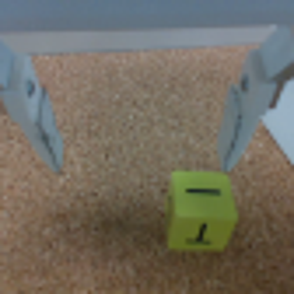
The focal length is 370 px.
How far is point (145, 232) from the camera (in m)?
0.23
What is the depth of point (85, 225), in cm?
23.0
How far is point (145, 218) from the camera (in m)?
0.24
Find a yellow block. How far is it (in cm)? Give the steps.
Location: (201, 211)
Opposite edges: (203, 173), (203, 250)
Size in the image = 250 - 173 = 77 px
Physical size ≈ 4.5 cm
Depth = focal length * physical size / size in the image = 370 * 4.5 / 77 = 21.6 cm
